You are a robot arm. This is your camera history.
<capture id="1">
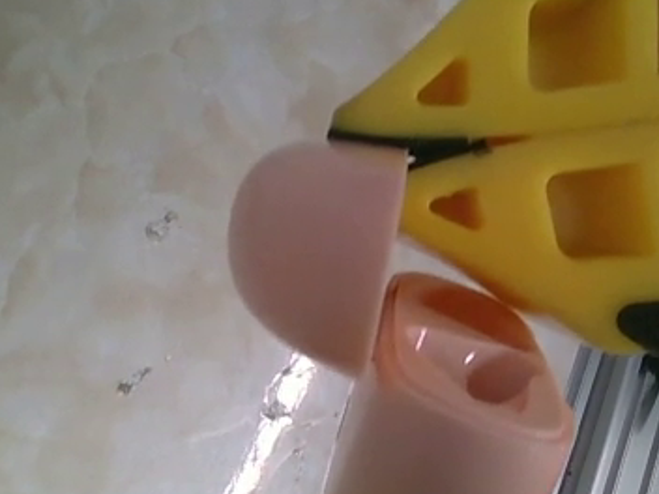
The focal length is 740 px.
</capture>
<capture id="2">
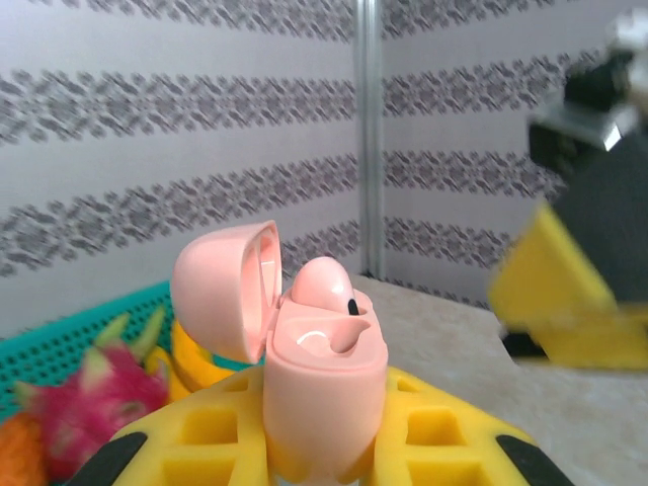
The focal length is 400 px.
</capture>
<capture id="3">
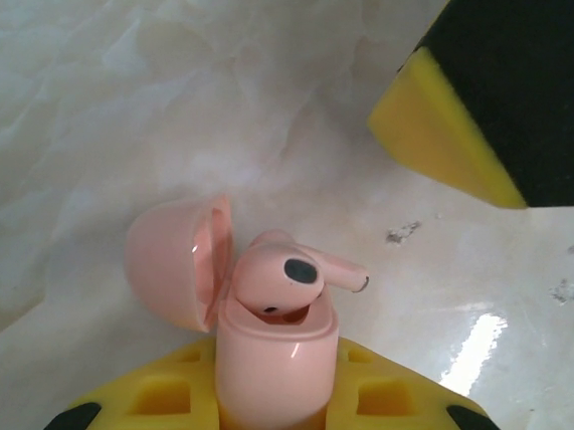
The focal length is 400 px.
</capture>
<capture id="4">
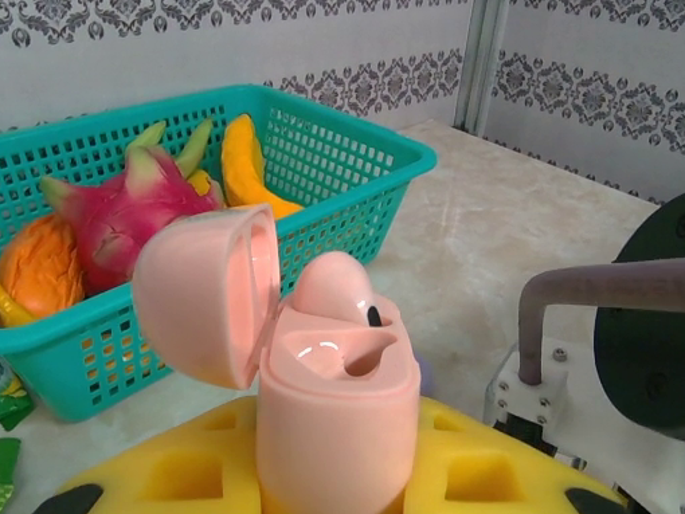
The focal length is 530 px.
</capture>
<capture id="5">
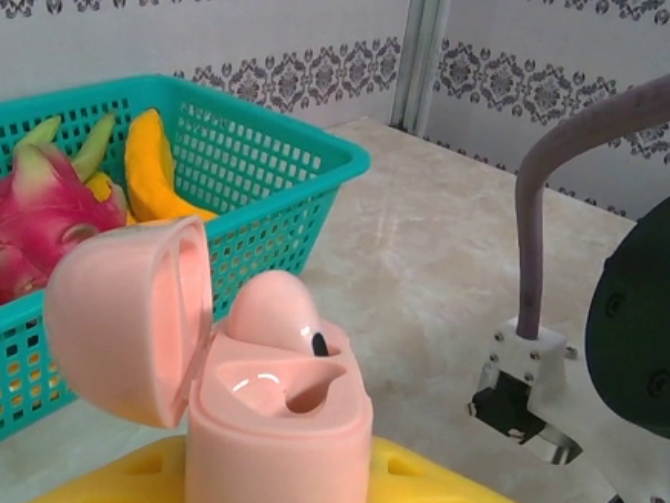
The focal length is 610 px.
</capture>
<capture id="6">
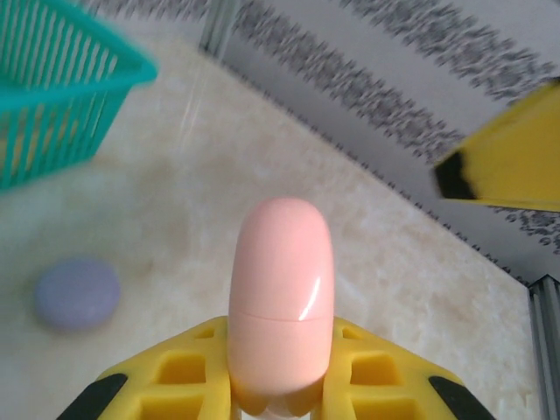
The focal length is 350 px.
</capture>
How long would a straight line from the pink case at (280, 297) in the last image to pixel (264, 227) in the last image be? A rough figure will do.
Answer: 14 millimeters
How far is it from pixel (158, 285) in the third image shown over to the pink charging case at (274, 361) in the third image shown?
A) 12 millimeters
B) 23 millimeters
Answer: B
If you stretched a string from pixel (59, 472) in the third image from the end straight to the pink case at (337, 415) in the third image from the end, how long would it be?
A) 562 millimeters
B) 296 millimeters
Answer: B
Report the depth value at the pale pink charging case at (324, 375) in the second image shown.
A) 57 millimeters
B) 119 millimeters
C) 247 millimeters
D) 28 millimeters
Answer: A
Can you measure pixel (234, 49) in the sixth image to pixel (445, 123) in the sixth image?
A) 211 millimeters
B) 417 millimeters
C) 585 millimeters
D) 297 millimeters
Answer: B
